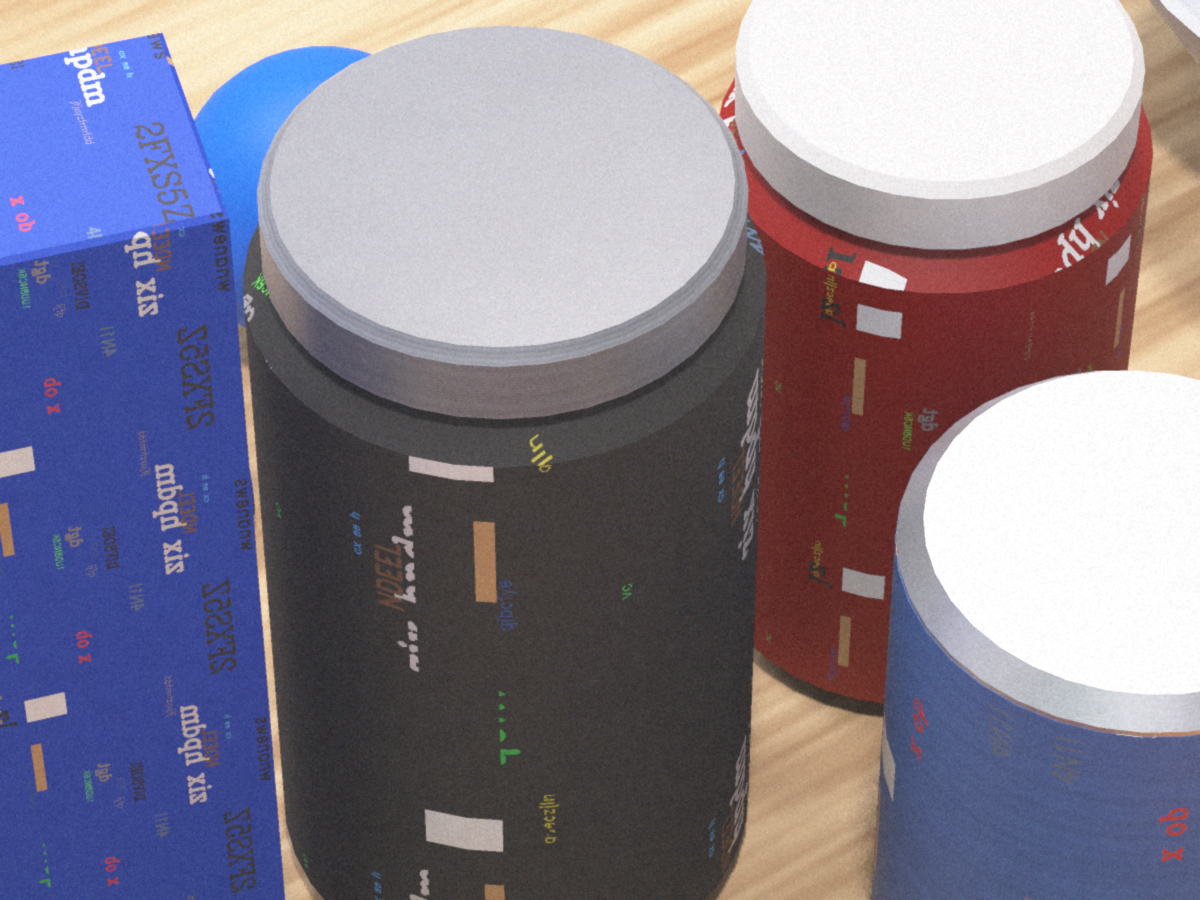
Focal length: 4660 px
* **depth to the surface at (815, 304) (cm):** 75.2
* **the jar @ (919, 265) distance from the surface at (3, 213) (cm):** 17.5
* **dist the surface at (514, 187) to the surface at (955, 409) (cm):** 10.2
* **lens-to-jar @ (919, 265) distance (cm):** 74.2
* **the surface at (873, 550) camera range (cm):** 78.8
